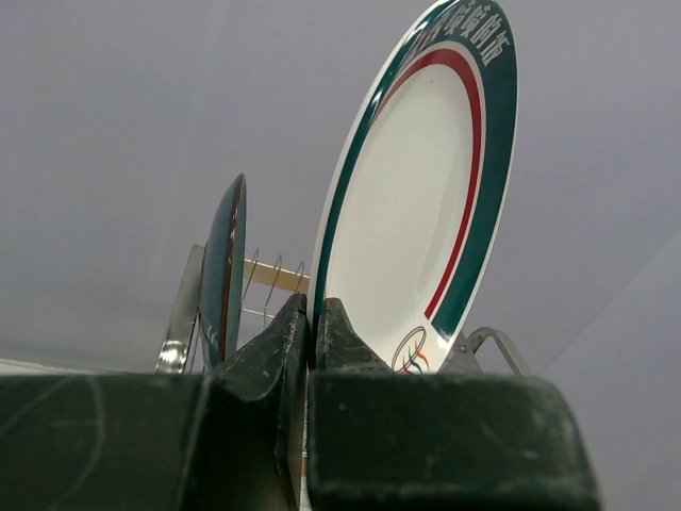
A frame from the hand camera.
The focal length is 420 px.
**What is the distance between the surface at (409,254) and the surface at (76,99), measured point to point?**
Roughly 47.7 centimetres.

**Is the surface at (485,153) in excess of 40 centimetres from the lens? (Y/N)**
N

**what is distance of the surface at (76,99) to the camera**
Roughly 49.4 centimetres.

